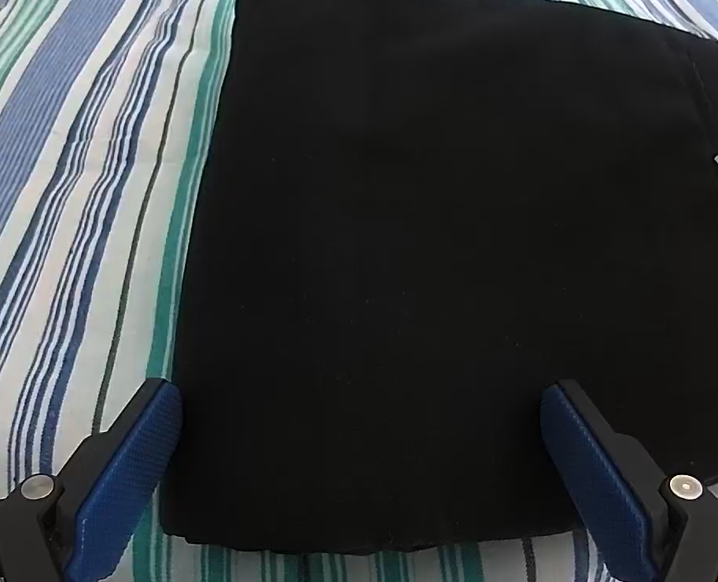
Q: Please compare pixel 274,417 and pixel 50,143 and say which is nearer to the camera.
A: The closer one is pixel 274,417.
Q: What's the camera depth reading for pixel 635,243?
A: Estimated at 12.7 centimetres.
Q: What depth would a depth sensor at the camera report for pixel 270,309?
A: Somewhere near 12.1 centimetres.
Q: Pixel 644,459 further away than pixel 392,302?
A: no
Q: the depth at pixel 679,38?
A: Its depth is about 16.6 centimetres.
